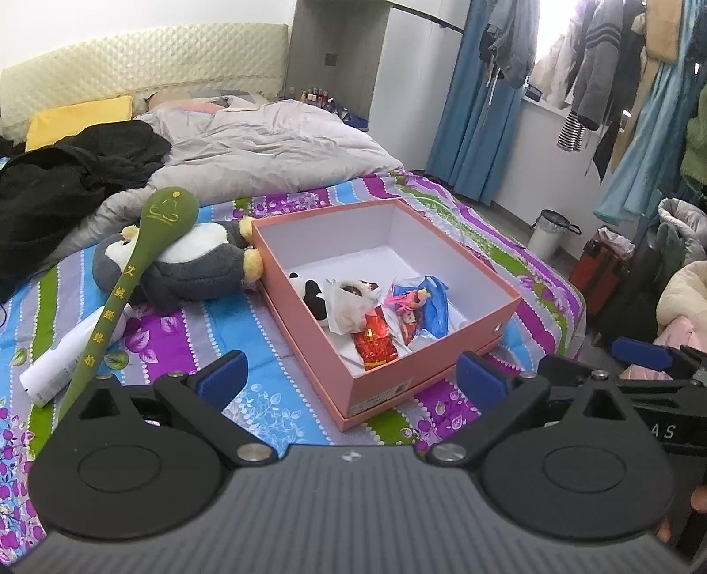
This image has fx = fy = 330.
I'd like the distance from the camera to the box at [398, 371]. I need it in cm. around 36 centimetres
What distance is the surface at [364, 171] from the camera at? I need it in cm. around 101 centimetres
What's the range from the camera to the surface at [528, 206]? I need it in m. around 2.23 metres
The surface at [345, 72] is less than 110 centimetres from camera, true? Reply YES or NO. NO
